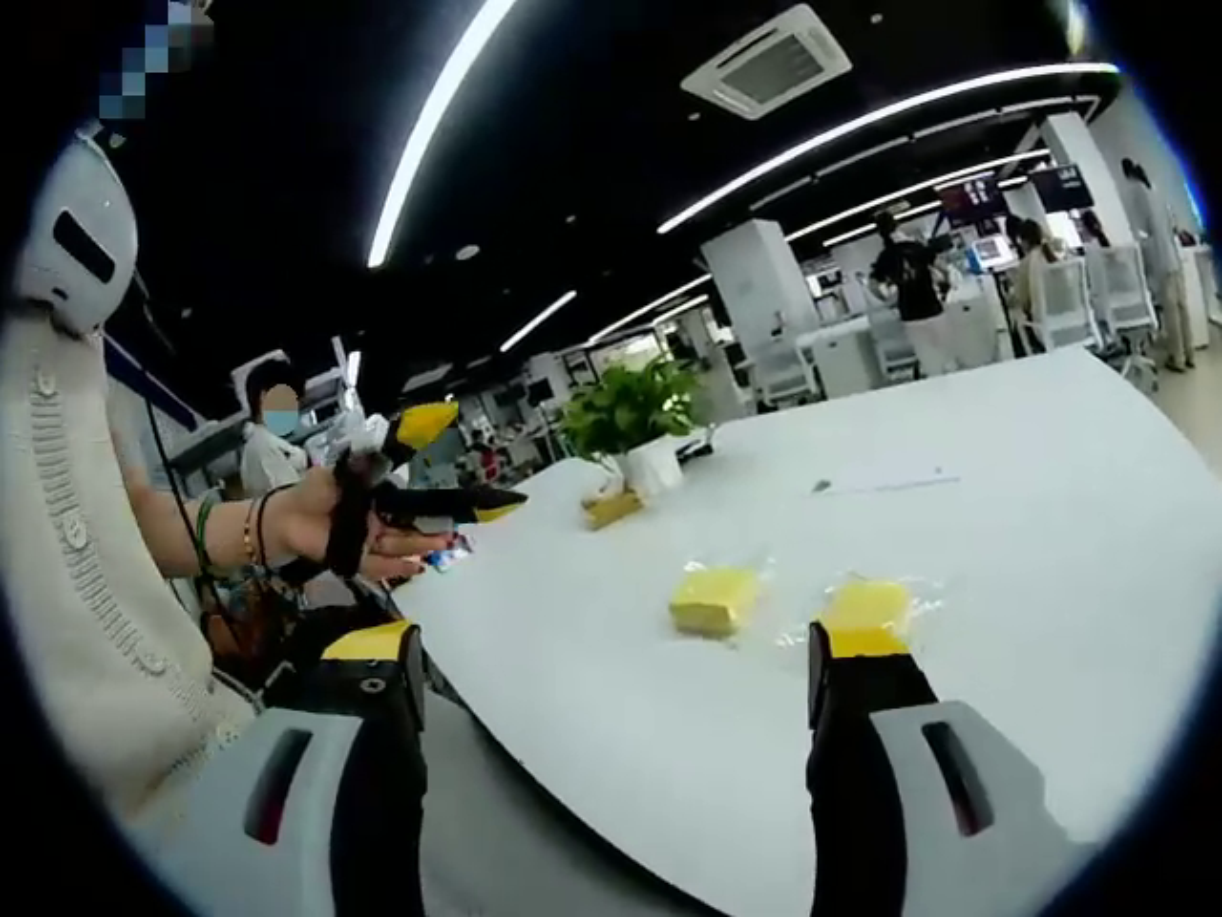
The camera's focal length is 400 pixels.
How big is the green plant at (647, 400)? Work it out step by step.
True size ≈ 33.8 cm
Edge pixels: (564, 427), (695, 385)
Size in pixels = √((695 − 564)² + (427 − 385)²) = 138 px
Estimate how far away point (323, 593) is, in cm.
99.9
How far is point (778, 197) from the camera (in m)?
4.504
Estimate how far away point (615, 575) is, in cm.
66.2
